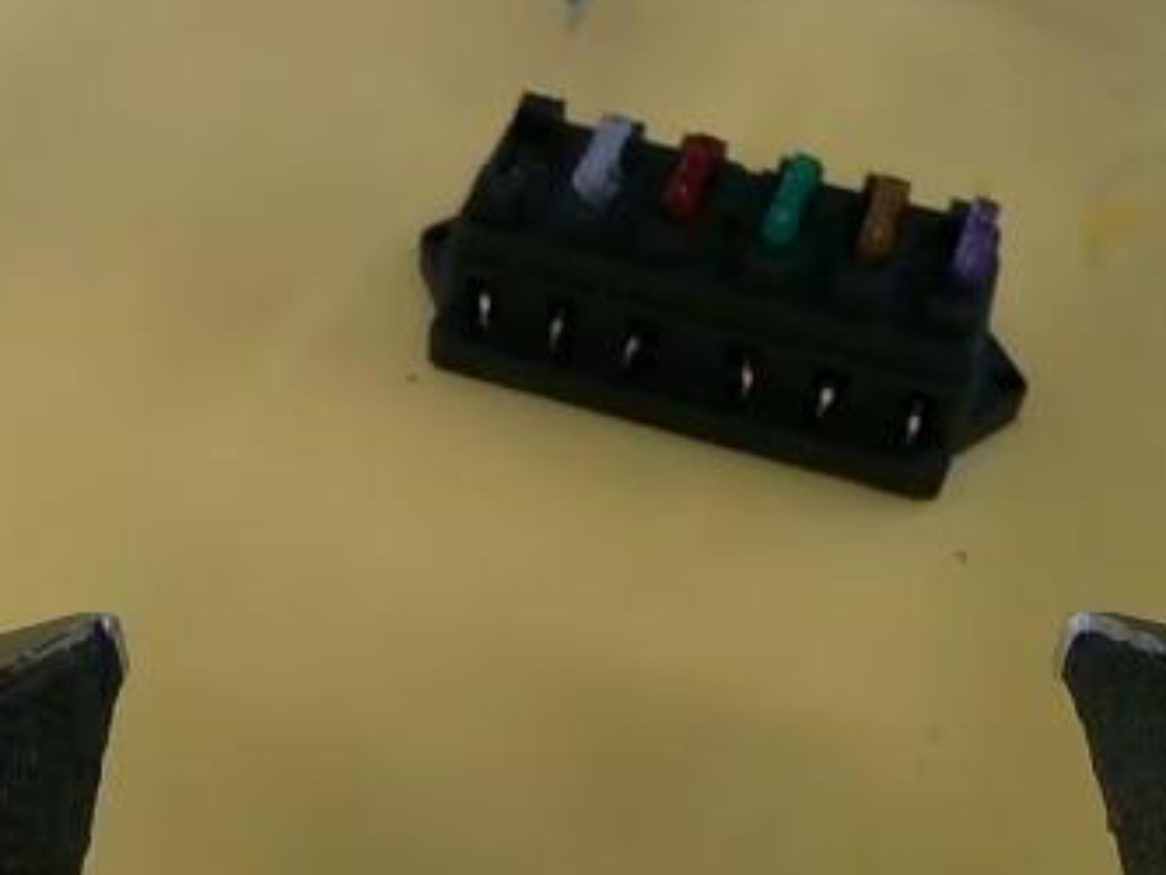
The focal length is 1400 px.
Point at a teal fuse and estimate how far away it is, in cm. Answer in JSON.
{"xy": [800, 173], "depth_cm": 23.1}
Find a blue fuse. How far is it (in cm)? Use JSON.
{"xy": [597, 173], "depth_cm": 23.5}
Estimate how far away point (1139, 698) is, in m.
0.094
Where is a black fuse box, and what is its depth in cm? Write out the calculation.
Position in the image: (824, 355)
Endpoints: (456, 217), (1017, 370)
Size in the image = √((1017 - 456)² + (370 - 217)²) = 581 px
Real size ≈ 10.3 cm
Distance = focal length · real size / size in the image = 1400 · 10.3 / 581 = 24.8 cm
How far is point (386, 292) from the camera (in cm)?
26.3
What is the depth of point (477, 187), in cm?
23.9
